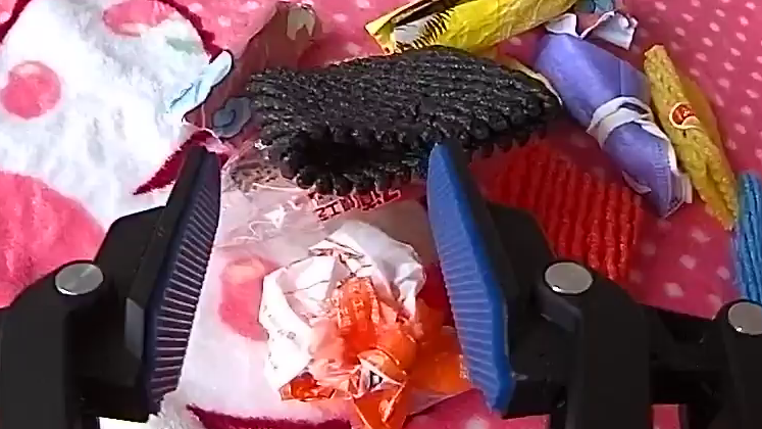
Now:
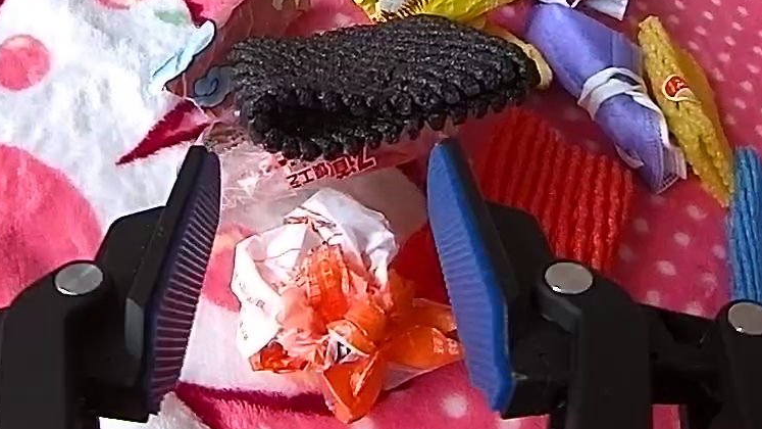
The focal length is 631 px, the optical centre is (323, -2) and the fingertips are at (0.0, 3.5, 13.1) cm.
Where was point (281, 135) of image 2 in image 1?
[315, 172]
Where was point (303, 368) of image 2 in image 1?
[331, 396]
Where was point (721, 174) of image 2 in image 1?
[726, 198]
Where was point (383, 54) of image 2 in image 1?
[405, 88]
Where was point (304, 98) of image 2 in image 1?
[338, 135]
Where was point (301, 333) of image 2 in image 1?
[332, 363]
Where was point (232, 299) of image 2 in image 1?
[258, 330]
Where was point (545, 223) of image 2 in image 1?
[557, 244]
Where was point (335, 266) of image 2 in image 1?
[365, 297]
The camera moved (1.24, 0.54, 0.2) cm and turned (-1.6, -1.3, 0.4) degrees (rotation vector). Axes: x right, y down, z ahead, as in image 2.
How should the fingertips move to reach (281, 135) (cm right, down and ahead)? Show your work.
Match in image 1: (315, 172)
Lens distortion: small
Without the rotation = (315, 172) rotated by (1.6, 1.3, -0.4) degrees = (330, 153)
Shift in x = 330 - 281 = 49 px
Pixels from centre = 330 - 323 = 7 px
Depth = (focal length * move right - pixels from centre * move ahead) / shift = (631 * 1.24 - 7 * 0.2) / 49 = (782.44 - 1.4) / 49 = 781.04 / 49 = 15.9 cm
Right of the camera = (x - centre x) * depth / focal length = (281 - 323) * 15.9 / 631 = -1.1 cm
Down from the camera = (y - centre y) * depth / focal length = (135 - (-2)) * 15.9 / 631 = 3.5 cm
From the fingertips = (right, down, depth) - fingertips = (-1.1, 3.5, 15.9) - (0.0, 3.5, 13.1) = (-1.1, 0.0, 2.8) cm
If I closed now, would that point be between the fingertips? no
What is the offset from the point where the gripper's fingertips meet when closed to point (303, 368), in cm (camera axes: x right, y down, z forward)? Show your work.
Match in image 1: (331, 396)
Lens distortion: too large to triangulate
Depth by eye ~ 15.7 cm
Right of the camera ~ -0.6 cm
Down from the camera ~ 10.5 cm
From the fingertips = (right, down, depth) - fingertips = (-0.6, 10.5, 15.7) - (0.0, 3.5, 13.1) = (-0.6, 7.0, 2.6) cm
If I closed now, would that point be between the fingertips? no
